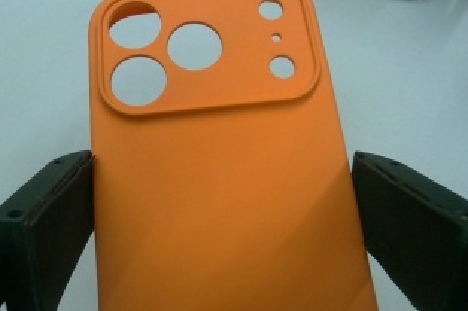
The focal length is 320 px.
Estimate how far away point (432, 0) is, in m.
0.269
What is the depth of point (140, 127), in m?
0.088
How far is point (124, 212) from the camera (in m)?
0.084
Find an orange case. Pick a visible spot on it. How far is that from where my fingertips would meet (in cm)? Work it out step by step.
Where the fingertips would meet: pixel (214, 171), depth ≈ 11.4 cm
Orange case: pixel (231, 250), depth ≈ 8.1 cm
Ahead = object depth - fingertip depth = 8.1 - 11.4 = -3.3 cm
Right of the fingertips ≈ 0.2 cm
Down from the fingertips ≈ 1.8 cm
Distance = √(ahead² + right² + down²) = √((-3.3)² + 0.2² + 1.8²) = 3.8 cm
